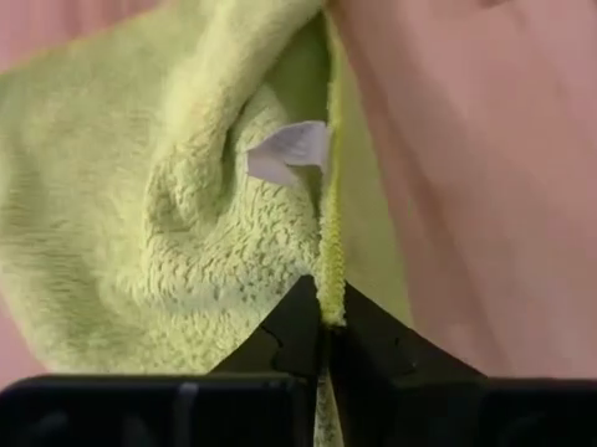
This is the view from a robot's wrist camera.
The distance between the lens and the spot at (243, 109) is 18 cm.
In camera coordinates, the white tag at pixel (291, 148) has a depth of 16 cm.
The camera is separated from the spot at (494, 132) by 20 cm.
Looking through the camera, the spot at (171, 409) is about 3 cm away.
